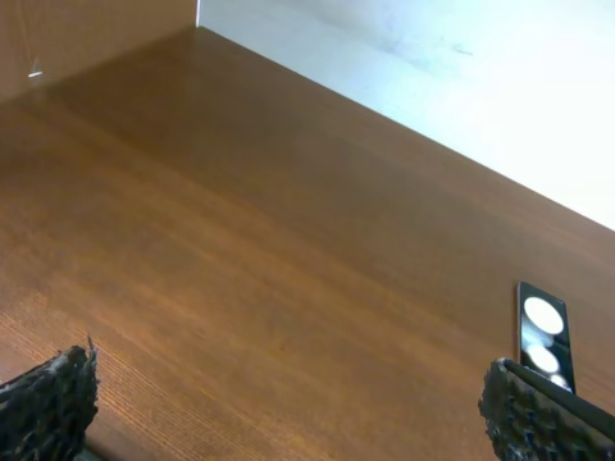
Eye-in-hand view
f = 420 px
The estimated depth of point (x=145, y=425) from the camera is 342 millimetres.
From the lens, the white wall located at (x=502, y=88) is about 738 millimetres away.
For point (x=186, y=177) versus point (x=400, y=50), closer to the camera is point (x=186, y=177).
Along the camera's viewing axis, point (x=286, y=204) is 578 millimetres out.
